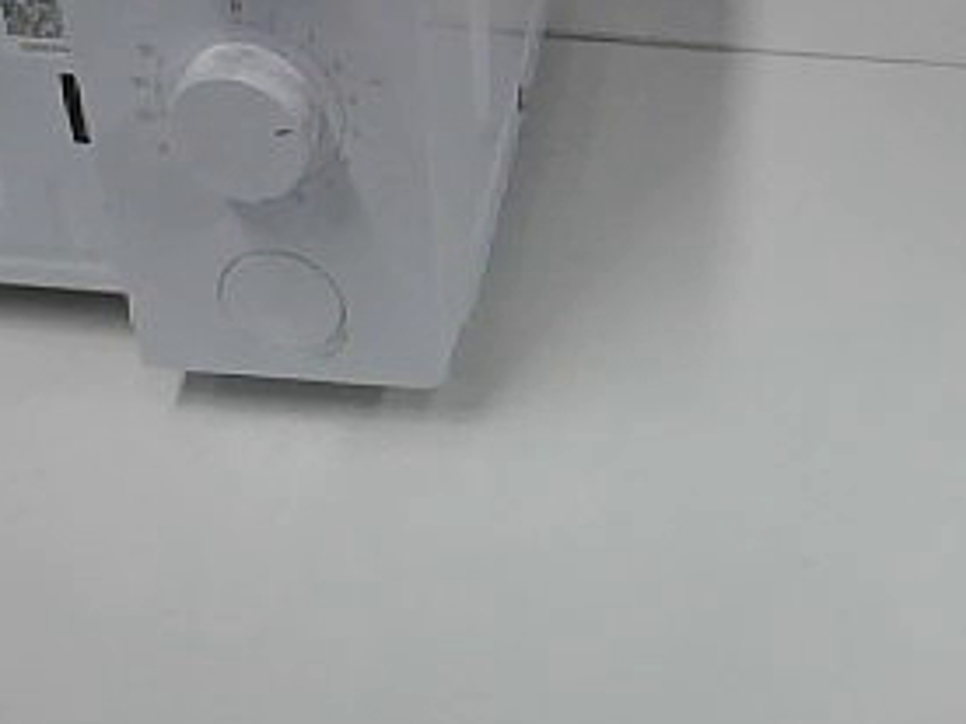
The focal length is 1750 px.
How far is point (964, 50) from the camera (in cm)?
70.1
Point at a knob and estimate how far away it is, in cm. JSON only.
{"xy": [246, 106], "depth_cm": 44.1}
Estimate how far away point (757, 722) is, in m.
0.458
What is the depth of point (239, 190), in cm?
45.9
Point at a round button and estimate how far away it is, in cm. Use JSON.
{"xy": [278, 295], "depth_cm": 50.1}
